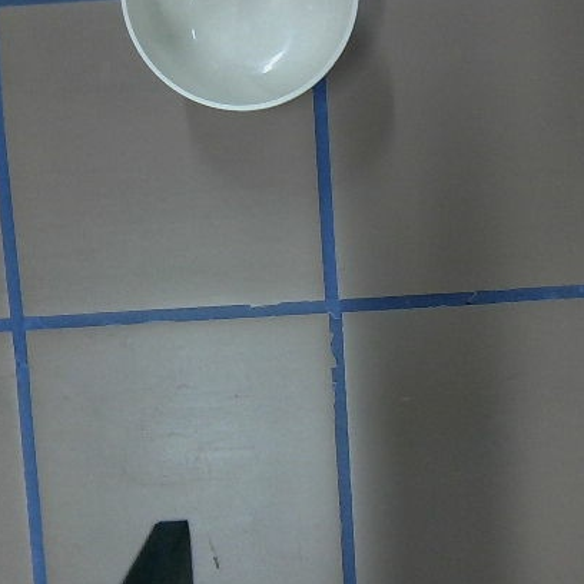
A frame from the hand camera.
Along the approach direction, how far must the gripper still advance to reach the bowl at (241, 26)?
About 13.4 inches, forward only.

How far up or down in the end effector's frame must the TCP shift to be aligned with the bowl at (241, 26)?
It's 8.3 inches up in the gripper's frame.

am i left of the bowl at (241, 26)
no

